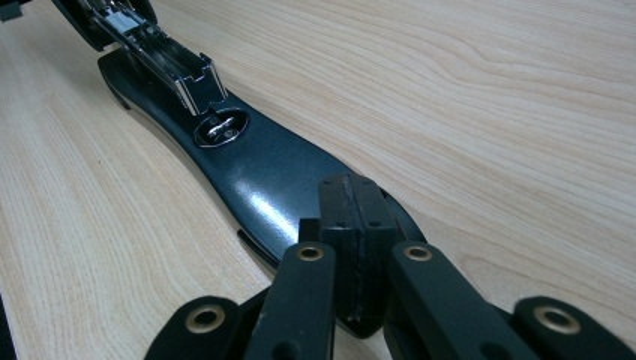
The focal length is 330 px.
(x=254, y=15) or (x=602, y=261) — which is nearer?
(x=602, y=261)

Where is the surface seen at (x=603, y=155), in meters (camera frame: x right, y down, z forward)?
(0.119, -0.011, 0.133)

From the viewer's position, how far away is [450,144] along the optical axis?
0.149m

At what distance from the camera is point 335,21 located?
23.6 cm

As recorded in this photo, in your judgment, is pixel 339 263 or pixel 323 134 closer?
pixel 339 263

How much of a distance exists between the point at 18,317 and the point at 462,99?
216mm

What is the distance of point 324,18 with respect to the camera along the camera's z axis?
24.1 centimetres

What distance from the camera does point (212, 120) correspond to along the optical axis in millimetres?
156

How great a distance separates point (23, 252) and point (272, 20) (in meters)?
0.213

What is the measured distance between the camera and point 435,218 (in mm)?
127

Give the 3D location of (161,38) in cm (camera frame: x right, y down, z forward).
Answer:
(-8.0, -7.4, 16.7)

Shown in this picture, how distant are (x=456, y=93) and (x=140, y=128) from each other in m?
0.178

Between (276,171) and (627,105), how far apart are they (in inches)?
6.37

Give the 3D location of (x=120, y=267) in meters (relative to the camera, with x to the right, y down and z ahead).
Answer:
(-0.080, 0.036, 0.133)

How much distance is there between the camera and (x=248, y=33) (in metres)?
0.244

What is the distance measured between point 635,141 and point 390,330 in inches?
5.57

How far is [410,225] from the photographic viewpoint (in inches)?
4.45

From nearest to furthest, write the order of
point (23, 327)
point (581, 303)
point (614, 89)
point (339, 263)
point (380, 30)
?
point (339, 263), point (581, 303), point (23, 327), point (614, 89), point (380, 30)

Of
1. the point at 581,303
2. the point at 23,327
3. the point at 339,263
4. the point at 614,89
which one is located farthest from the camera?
the point at 614,89

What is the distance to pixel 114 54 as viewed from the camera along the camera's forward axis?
211 millimetres

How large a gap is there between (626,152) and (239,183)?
160 mm

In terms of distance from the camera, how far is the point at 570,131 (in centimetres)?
14.3

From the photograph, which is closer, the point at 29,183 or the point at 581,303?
the point at 581,303
